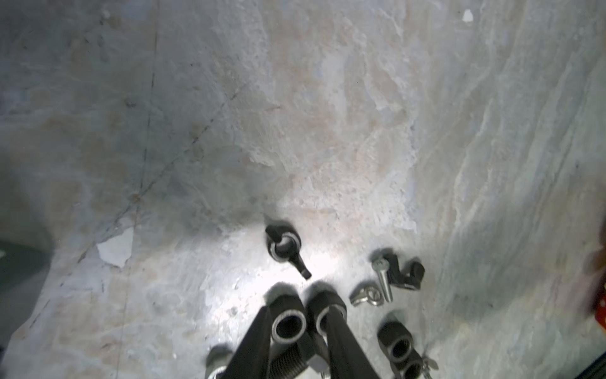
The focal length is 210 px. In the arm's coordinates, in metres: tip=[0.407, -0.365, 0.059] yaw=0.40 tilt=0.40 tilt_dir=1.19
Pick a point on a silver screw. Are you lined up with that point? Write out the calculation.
Silver screw: at (379, 263)
Where the gripper would land: (282, 265)
Error right in the picture: about 0.072 m
Error up in the picture: about -0.011 m
Picture right, in the arm's axes = (cos(yaw), sin(yaw)) = (cos(0.40), sin(0.40)) = (0.921, 0.389)
Picture up, in the arm's axes = (-sin(yaw), cos(yaw)) = (-0.389, 0.921)
Move = error right * picture right + error up * picture up = 0.072 * (0.921, 0.389) + (-0.011) * (-0.389, 0.921) = (0.071, 0.018) m
New position = tip + move = (0.407, -0.365) + (0.071, 0.018) = (0.478, -0.347) m
Length of the move = sqrt(0.071^2 + 0.018^2) = 0.073 m
Lined up (within 0.02 m)? 0.073 >= 0.02, so no
